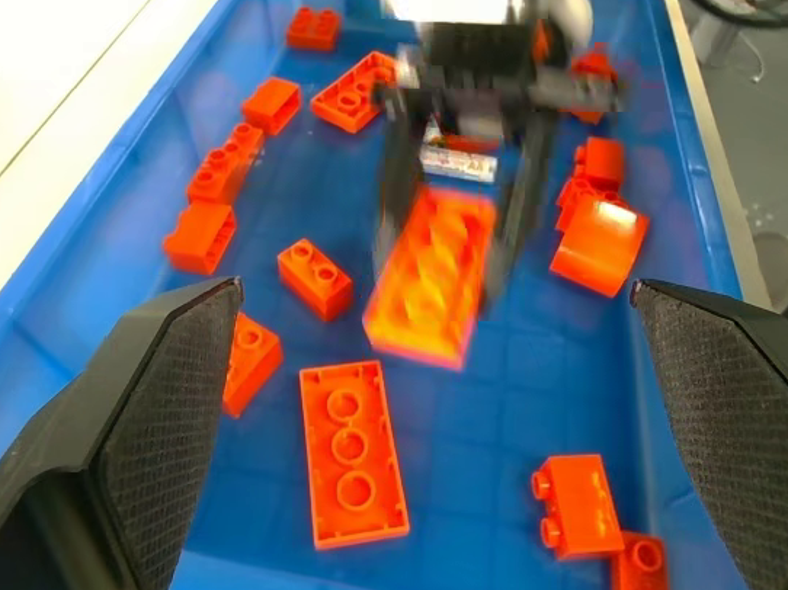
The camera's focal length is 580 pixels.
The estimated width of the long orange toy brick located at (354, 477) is 2.9cm.
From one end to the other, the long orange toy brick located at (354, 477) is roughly 6.0cm.
